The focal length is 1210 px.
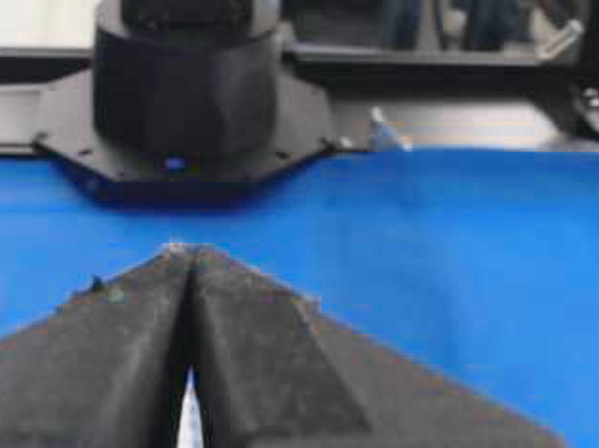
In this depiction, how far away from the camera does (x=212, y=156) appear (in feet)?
2.307

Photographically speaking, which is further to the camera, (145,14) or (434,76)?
(434,76)

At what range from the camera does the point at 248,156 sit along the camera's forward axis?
709 millimetres

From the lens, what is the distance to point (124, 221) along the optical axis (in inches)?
26.44

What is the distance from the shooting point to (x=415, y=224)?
2.251 feet

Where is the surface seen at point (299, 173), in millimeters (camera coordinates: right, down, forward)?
(0, -30, 725)

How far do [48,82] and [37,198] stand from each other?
152 mm

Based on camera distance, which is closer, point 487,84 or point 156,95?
point 156,95

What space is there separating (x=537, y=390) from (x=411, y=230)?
56.4 centimetres

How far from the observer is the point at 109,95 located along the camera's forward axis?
70.1cm

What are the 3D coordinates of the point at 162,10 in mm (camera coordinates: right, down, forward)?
(-76, -120, 671)

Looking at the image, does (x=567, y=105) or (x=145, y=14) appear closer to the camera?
(x=145, y=14)

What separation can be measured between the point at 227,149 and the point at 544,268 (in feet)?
0.627

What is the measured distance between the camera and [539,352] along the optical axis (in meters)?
0.119

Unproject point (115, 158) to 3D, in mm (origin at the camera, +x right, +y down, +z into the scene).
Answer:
(-107, -38, 698)

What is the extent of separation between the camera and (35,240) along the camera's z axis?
648 millimetres

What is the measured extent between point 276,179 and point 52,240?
142 millimetres

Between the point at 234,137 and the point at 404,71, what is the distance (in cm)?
20.0

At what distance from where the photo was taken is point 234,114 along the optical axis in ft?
2.289

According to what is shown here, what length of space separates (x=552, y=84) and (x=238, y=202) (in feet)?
0.935

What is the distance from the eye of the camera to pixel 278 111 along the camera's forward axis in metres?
0.761
